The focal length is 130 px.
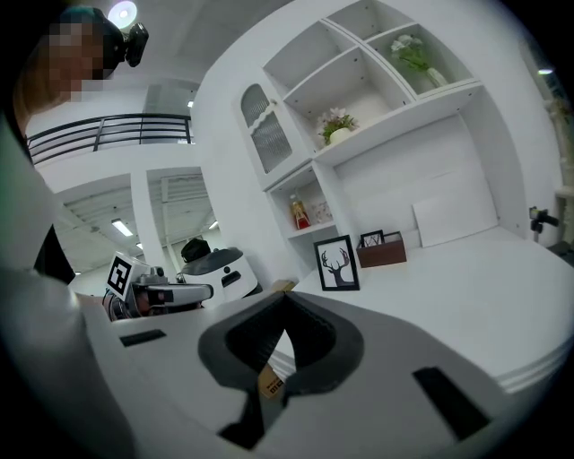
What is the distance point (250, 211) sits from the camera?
1.165m

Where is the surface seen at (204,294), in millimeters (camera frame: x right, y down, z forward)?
(-126, 103, 172)

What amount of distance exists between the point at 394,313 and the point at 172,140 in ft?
10.214

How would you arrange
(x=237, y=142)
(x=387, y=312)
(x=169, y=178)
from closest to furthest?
1. (x=387, y=312)
2. (x=237, y=142)
3. (x=169, y=178)

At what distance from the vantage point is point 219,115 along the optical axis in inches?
46.38

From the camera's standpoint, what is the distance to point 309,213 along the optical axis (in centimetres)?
79.9

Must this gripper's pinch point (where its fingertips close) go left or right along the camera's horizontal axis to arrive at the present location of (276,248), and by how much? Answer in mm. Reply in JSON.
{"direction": "left", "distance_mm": 82}

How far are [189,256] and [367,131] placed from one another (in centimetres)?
144.6

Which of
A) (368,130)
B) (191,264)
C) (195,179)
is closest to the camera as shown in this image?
(368,130)

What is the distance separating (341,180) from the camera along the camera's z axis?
0.661m

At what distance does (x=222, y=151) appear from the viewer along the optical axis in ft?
4.104

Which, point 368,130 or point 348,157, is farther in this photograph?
point 348,157

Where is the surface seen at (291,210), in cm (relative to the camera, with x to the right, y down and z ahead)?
(1.7, -8.7, 73.3)

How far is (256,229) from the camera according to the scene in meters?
1.162

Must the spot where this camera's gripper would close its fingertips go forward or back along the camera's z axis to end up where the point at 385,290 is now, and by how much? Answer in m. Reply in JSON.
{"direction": "forward", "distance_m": 0.255}

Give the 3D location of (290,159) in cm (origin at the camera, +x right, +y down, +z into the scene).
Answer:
(0.9, -27.3, 51.8)

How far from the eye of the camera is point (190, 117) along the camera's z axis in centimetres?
187.8

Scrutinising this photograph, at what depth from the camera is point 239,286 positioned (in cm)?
98.4

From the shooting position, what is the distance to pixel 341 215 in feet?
1.718

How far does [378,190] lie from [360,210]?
0.431ft

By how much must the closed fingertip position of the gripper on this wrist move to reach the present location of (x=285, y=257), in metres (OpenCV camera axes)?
(-0.011, 0.189, 0.913)

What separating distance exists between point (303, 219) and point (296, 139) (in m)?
0.374

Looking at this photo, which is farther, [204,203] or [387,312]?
[204,203]

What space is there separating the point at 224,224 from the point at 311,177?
4.267 feet

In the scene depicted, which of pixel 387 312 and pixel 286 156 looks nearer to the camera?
pixel 387 312

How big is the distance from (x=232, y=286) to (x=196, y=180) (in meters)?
2.281

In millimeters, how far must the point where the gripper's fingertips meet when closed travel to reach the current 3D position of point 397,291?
432
